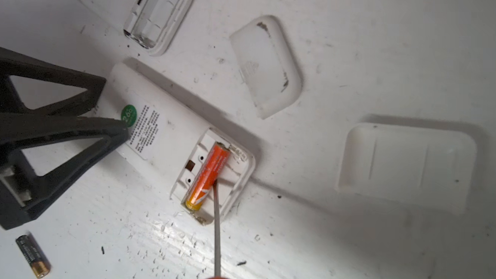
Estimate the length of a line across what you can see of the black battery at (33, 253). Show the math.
Physical size ~ 4.4 cm
Edge pixels: (22, 235), (46, 275)
Apparent size = sqrt((46 - 22)**2 + (275 - 235)**2) = 47 px
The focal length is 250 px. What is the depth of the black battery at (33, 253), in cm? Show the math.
Depth = focal length * physical size / apparent size = 250 * 4.4 / 47 = 23.4 cm
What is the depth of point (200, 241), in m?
0.176
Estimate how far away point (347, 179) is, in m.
0.139
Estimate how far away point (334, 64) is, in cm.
14.2
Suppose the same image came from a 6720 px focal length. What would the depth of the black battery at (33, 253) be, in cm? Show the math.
Depth = focal length * physical size / apparent size = 6720 * 4.4 / 47 = 629.1 cm
